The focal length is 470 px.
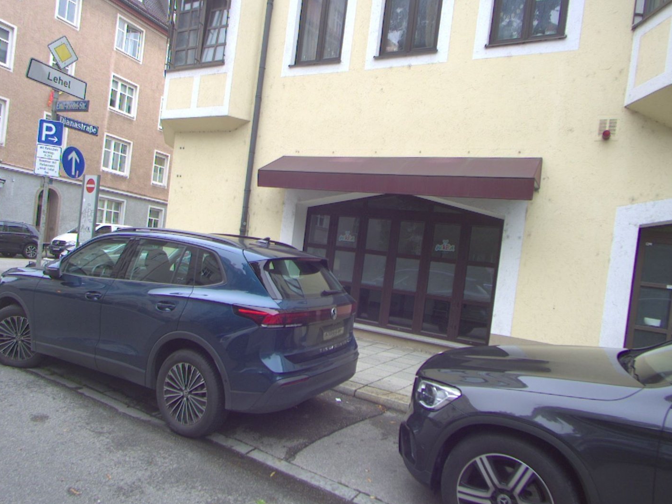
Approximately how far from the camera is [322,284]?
4678mm

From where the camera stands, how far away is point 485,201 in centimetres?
795

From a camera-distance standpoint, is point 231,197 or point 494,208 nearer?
point 494,208

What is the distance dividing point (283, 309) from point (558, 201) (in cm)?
553

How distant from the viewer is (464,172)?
7.39 m

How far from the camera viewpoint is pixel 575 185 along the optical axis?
291 inches

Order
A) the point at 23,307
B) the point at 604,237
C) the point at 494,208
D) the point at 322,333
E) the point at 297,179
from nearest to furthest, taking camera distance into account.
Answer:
1. the point at 322,333
2. the point at 23,307
3. the point at 604,237
4. the point at 494,208
5. the point at 297,179

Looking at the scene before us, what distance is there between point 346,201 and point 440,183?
2485 mm

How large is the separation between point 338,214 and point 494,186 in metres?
3.33

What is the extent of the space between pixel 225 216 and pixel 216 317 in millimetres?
6965

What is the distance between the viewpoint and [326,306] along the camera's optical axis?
4.09 meters

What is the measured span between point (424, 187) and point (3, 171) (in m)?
22.6

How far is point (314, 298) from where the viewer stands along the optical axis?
3966 mm

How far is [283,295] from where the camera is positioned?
3.72m

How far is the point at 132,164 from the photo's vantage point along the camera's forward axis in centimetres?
2836

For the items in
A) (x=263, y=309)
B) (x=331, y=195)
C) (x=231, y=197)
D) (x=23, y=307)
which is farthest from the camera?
(x=231, y=197)

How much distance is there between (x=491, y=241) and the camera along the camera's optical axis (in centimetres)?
1270

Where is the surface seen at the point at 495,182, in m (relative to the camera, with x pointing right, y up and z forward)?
(2.33, 0.98, 7.11)

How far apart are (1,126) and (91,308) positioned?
904 inches

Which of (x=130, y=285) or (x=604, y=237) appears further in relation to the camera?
(x=604, y=237)

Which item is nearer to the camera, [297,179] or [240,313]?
[240,313]

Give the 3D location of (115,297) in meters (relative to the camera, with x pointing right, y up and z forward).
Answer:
(-2.04, -0.41, 4.21)

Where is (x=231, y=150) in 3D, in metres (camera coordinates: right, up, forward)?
(-2.34, 2.16, 10.39)
